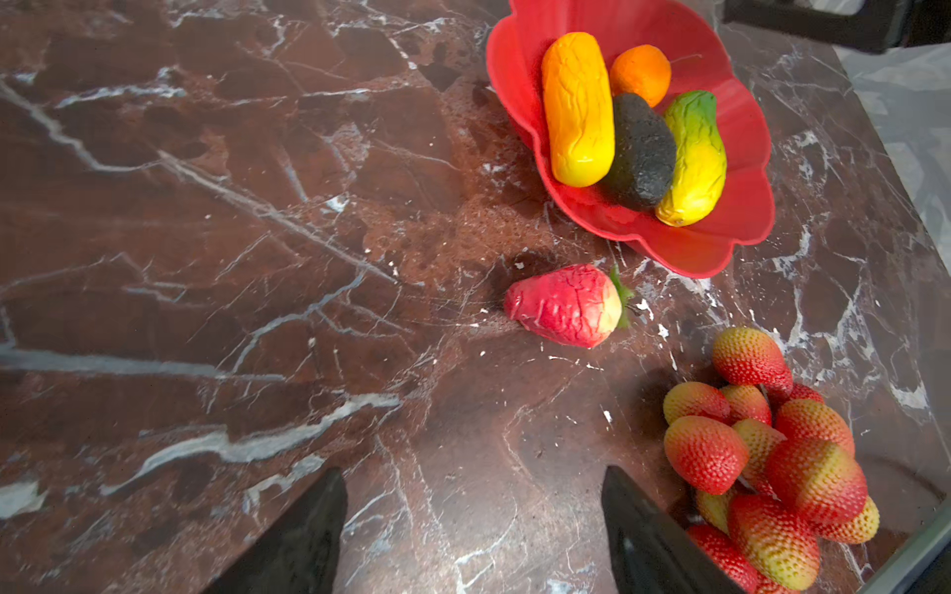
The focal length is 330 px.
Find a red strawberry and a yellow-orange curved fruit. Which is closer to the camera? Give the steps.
Red strawberry: at (817, 479), depth: about 15.6 cm
Yellow-orange curved fruit: at (579, 110), depth: about 23.7 cm
Compare the depths: 15.6 < 23.7
Closer: red strawberry
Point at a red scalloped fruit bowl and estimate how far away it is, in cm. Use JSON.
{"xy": [625, 23], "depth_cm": 29.3}
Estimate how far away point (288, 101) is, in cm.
21.0
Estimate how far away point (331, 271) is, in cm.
19.3
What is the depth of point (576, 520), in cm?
20.2
